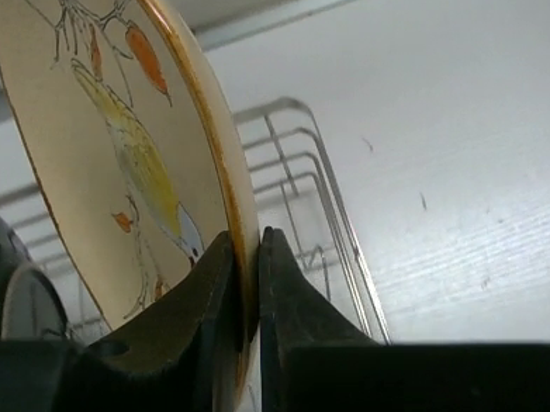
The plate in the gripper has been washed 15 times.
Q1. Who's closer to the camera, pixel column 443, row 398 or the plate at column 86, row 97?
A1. Pixel column 443, row 398 sits closer.

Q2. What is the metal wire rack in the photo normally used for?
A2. Holding or drying dishes

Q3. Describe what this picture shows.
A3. A dark gripper holds a cream plate with a brown rim and a painted yellow bird, with a metal wire rack and a white surface behind it.

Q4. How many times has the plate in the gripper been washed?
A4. 15 times

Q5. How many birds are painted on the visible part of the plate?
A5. There is one bird painted on it.

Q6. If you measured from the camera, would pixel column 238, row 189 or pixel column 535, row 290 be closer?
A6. Closer: pixel column 238, row 189

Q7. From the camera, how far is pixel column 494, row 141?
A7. Around 443 mm.

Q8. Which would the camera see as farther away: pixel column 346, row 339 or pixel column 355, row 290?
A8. Pixel column 355, row 290 is farther.

